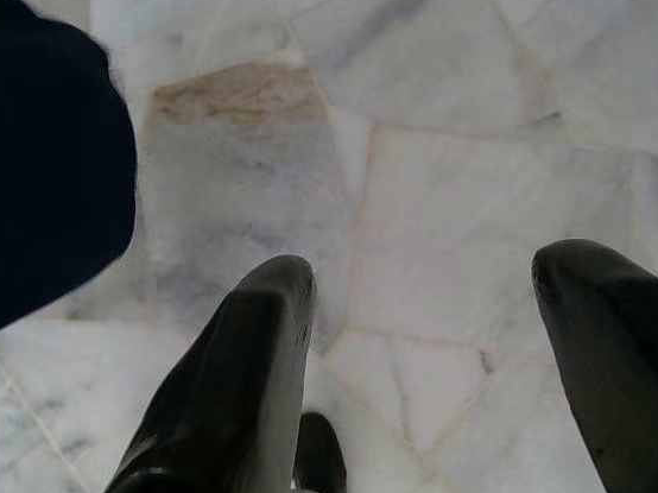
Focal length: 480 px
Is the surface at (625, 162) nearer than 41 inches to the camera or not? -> Yes.
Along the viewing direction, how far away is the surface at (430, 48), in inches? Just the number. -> 29.0
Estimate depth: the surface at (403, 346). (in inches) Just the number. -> 25.5
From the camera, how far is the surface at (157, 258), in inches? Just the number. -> 28.7
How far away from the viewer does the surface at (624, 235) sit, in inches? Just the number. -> 25.5
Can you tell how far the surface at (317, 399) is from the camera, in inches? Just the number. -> 26.0
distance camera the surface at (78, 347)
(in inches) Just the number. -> 28.3
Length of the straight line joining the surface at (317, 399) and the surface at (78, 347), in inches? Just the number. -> 14.4
